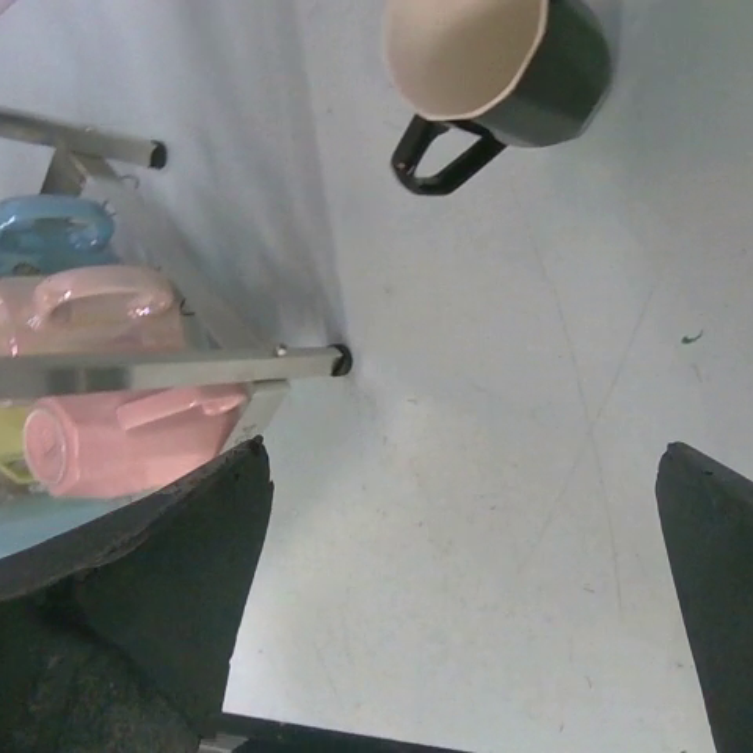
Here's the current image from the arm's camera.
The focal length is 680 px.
Placing a thin print of this photo face up on a lightbox and looking down, which side would the light blue cup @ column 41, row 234 appear on: right or left? Answer: Left
Ignoring the half of the frame that the pink mug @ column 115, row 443 is in, which half remains to look at, left or right? Answer: Right
Coming at the pink mug from the side opposite the gripper: is that from the right or left in the image? Answer: Left
